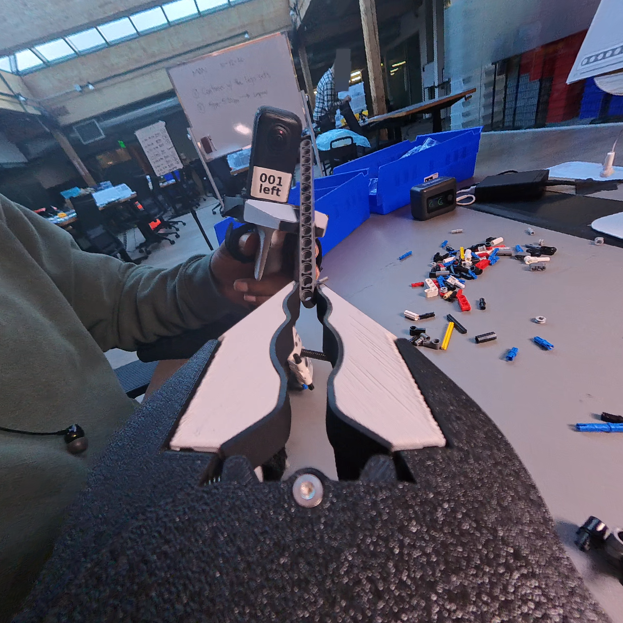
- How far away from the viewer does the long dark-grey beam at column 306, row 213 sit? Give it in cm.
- roughly 15.5cm
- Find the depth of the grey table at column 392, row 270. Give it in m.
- roughly 0.415m
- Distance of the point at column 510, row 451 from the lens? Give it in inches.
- roughly 2.5in
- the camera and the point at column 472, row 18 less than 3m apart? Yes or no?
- no
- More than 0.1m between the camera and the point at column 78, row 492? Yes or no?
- yes
